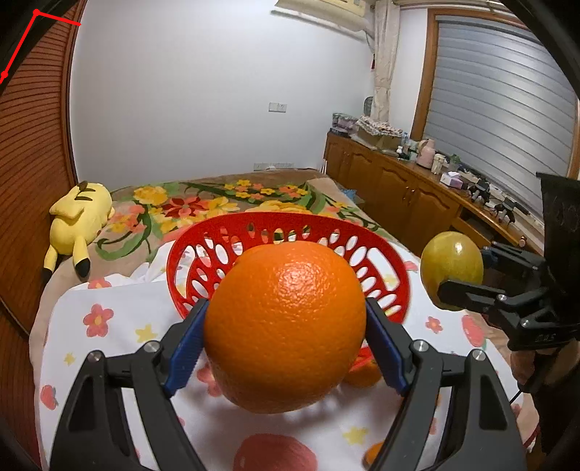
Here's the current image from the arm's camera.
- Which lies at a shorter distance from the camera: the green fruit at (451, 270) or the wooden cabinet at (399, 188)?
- Between the green fruit at (451, 270) and the wooden cabinet at (399, 188), the lens is nearest to the green fruit.
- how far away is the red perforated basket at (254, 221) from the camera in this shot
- The red perforated basket at (254, 221) appears at a camera distance of 0.31 m.
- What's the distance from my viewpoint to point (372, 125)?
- Relative to the camera, point (372, 125) sits at a depth of 1.54 m.
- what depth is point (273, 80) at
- The depth of point (273, 80) is 1.62 m.
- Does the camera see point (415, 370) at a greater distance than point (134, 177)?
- no
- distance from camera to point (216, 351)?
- From the viewpoint of this photo, point (216, 351) is 0.08 m away.
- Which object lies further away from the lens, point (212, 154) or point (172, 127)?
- Of point (212, 154) and point (172, 127), the camera is farther from point (212, 154).
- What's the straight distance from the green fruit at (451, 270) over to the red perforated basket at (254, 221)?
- The estimated distance from the red perforated basket at (254, 221) to the green fruit at (451, 270) is 0.25 m.
